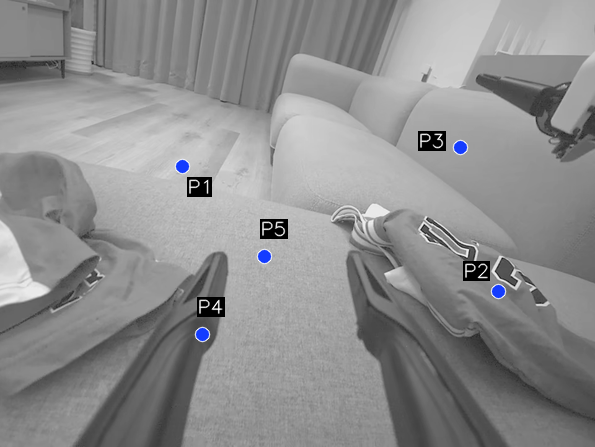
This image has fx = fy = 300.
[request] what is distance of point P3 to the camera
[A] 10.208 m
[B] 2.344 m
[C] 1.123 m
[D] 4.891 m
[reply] C
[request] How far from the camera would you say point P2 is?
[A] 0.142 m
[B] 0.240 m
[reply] B
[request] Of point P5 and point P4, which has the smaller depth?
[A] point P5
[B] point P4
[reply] B
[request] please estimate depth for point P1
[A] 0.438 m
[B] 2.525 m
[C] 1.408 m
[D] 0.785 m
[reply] C
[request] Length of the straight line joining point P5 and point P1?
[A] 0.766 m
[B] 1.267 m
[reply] B
